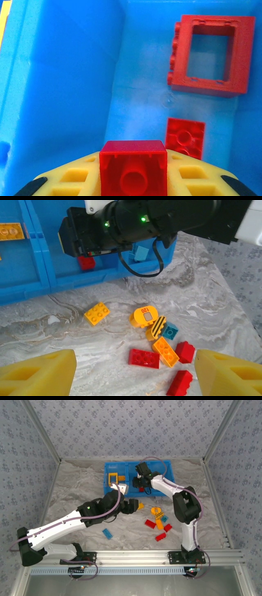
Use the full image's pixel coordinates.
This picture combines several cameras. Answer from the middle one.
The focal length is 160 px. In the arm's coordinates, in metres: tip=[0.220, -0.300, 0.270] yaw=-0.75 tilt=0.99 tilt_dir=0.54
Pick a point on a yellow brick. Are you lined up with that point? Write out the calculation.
Yellow brick: pixel (10, 231)
Spot straight below the gripper: (83, 374)
Offset right in the picture ≈ -0.189 m
Offset up in the picture ≈ 0.260 m
Picture right, in the arm's axes = (cos(yaw), sin(yaw)) = (cos(-0.75), sin(-0.75)) = (0.732, -0.682)
Picture up, in the arm's axes = (-sin(yaw), cos(yaw)) = (0.682, 0.732)
Move = offset right · picture right + offset up · picture up = -0.189 · (0.732, -0.682) + 0.260 · (0.682, 0.732) = (0.039, 0.319) m
New position = tip + move = (0.220, -0.300) + (0.039, 0.319) = (0.259, 0.019) m
Length of the move = √(0.039² + 0.319²) = 0.321 m
Lined up (within 0.02 m)? 0.321 ≥ 0.02, so no
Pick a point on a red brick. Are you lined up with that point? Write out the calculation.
Red brick: pixel (144, 358)
Spot straight below the gripper: (83, 374)
Offset right in the picture ≈ 0.119 m
Offset up in the picture ≈ 0.034 m
Picture right, in the arm's axes = (cos(yaw), sin(yaw)) = (cos(-0.75), sin(-0.75)) = (0.732, -0.682)
Picture up, in the arm's axes = (-sin(yaw), cos(yaw)) = (0.682, 0.732)
Move = offset right · picture right + offset up · picture up = 0.119 · (0.732, -0.682) + 0.034 · (0.682, 0.732) = (0.110, -0.056) m
New position = tip + move = (0.220, -0.300) + (0.110, -0.056) = (0.330, -0.356) m
Length of the move = √(0.110² + (-0.056)²) = 0.123 m
Lined up (within 0.02 m)? 0.123 ≥ 0.02, so no
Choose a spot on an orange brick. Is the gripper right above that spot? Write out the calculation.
Orange brick: pixel (165, 351)
Spot straight below the gripper: (83, 374)
Offset right in the picture ≈ 0.175 m
Offset up in the picture ≈ 0.051 m
Picture right, in the arm's axes = (cos(yaw), sin(yaw)) = (cos(-0.75), sin(-0.75)) = (0.732, -0.682)
Picture up, in the arm's axes = (-sin(yaw), cos(yaw)) = (0.682, 0.732)
Move = offset right · picture right + offset up · picture up = 0.175 · (0.732, -0.682) + 0.051 · (0.682, 0.732) = (0.163, -0.082) m
New position = tip + move = (0.220, -0.300) + (0.163, -0.082) = (0.383, -0.382) m
Length of the move = √(0.163² + (-0.082)²) = 0.182 m
Lined up (within 0.02 m)? 0.182 ≥ 0.02, so no
